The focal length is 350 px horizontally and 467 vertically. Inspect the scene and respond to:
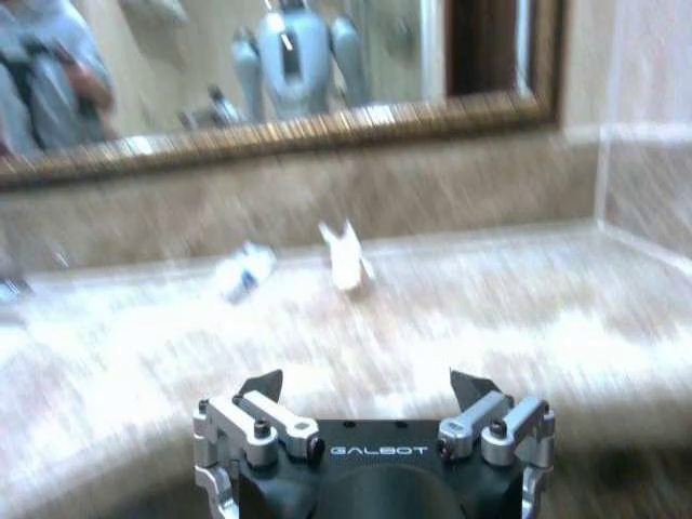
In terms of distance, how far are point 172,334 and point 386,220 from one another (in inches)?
14.60

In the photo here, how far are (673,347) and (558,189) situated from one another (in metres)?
0.310

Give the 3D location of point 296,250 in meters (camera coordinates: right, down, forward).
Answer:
(-0.098, -0.025, 0.657)

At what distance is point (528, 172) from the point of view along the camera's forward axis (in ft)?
1.979

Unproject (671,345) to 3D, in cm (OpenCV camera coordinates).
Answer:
(31.8, 5.7, 34.5)

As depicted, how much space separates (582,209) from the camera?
609mm

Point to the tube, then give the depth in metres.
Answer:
[245, 269], 0.623 metres

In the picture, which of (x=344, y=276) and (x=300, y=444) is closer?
(x=300, y=444)

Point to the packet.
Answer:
[346,257]

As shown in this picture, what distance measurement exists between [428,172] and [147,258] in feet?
1.790

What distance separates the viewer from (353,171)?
2.040 feet

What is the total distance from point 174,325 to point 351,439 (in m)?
0.442

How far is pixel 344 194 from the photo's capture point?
631mm

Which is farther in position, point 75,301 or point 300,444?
point 75,301

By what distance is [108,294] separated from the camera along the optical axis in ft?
2.042

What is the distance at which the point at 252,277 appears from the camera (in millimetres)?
620

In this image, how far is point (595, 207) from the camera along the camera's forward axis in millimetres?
608

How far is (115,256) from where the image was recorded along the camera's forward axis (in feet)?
2.241

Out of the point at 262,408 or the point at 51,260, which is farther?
the point at 51,260
